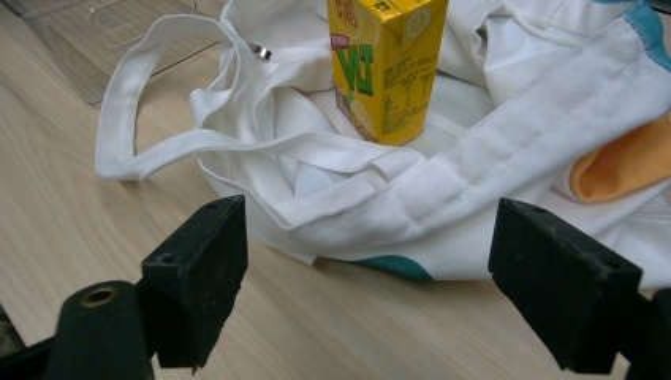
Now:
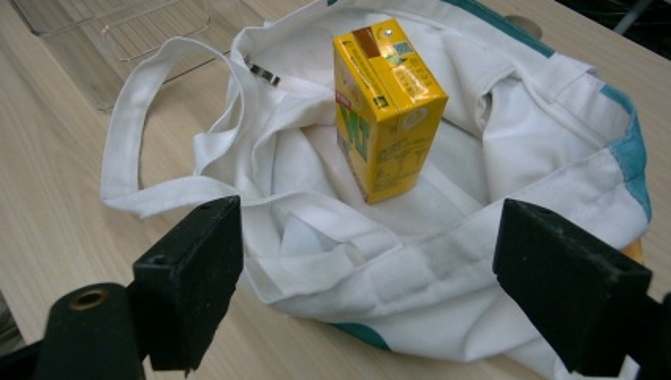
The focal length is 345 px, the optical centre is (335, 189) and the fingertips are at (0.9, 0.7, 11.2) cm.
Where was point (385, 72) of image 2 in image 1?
out of view
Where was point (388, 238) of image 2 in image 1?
[409, 154]
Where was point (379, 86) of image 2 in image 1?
out of view
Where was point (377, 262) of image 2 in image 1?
[401, 179]
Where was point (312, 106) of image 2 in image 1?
[308, 64]
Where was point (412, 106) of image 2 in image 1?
[414, 7]
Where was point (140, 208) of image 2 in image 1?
[139, 167]
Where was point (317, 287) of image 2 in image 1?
[342, 205]
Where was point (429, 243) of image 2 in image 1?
[454, 147]
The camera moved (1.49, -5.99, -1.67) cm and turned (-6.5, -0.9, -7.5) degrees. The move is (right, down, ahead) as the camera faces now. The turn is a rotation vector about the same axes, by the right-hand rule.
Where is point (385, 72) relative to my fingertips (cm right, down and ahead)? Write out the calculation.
In image 1: out of view, so can't triangulate
Depth by eye ≈ 18.0 cm
Right of the camera = (x − centre x) × depth / focal length = (385 − 335) × 18.0 / 345 = 2.6 cm
Down from the camera = (y − centre y) × depth / focal length = (72 − 189) × 18.0 / 345 = -6.1 cm
From the fingertips = (right, down, depth) − fingertips = (2.6, -6.1, 18.0) − (0.9, 0.7, 11.2) = (1.7, -6.8, 6.8) cm
Between the fingers? no
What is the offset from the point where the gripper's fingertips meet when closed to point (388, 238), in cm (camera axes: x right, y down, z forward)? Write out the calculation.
In image 1: (409, 154)
Lens distortion: small
With the camera's turn undone = (409, 154) rotated by (6.5, 0.9, 7.5) degrees = (423, 124)
Parallax in y = 124 − 238 = -114 px
Pixels from centre = 124 − 189 = -65 px
Depth = (focal length × move down − pixels from centre × move ahead) / parallax = (345 × (-5.99) − (-65) × (-1.67)) / (-114) = (-2066.55 − 108.55) / (-114) = -2175.1 / (-114) = 19.1 cm
Right of the camera = (x − centre x) × depth / focal length = (388 − 335) × 19.1 / 345 = 2.9 cm
Down from the camera = (y − centre y) × depth / focal length = (238 − 189) × 19.1 / 345 = 2.7 cm
From the fingertips = (right, down, depth) − fingertips = (2.9, 2.7, 19.1) − (0.9, 0.7, 11.2) = (2.0, 2.0, 7.9) cm
Between the fingers? no
